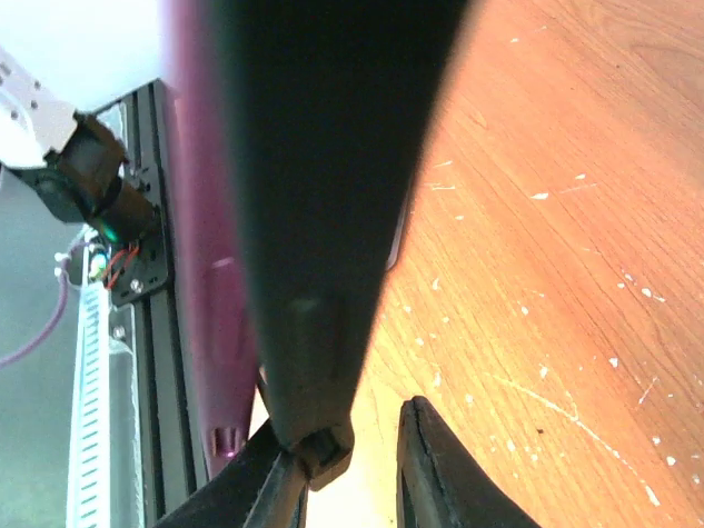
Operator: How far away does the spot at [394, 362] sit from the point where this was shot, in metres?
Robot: 0.344
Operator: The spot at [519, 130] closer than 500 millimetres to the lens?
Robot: Yes
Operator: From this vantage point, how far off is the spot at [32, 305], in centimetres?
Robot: 50.6
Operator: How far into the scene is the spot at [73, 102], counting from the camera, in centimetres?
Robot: 67.6
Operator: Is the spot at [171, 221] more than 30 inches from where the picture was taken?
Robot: No
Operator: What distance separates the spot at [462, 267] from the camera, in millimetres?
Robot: 367
